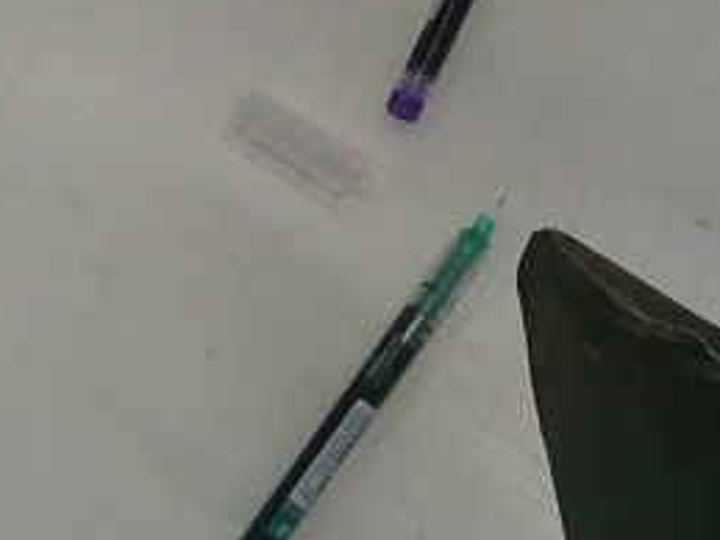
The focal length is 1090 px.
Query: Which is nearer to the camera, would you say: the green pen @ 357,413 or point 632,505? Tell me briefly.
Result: Point 632,505 is closest.
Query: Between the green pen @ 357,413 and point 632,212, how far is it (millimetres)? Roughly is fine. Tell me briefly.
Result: Just about 89 millimetres.
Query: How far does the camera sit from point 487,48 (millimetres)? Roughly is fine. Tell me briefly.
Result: About 307 millimetres from the camera.
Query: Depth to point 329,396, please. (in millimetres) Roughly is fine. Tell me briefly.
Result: Depth: 287 millimetres.
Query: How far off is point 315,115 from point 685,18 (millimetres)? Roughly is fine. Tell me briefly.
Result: That's roughly 106 millimetres.
